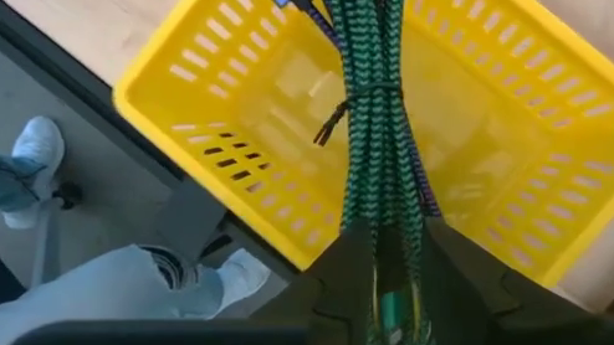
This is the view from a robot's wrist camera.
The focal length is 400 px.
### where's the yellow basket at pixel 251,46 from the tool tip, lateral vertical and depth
5.6 centimetres to the left, then 4.3 centimetres up, then 8.0 centimetres forward

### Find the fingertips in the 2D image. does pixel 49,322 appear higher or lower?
lower

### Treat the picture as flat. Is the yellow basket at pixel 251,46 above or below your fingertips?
above

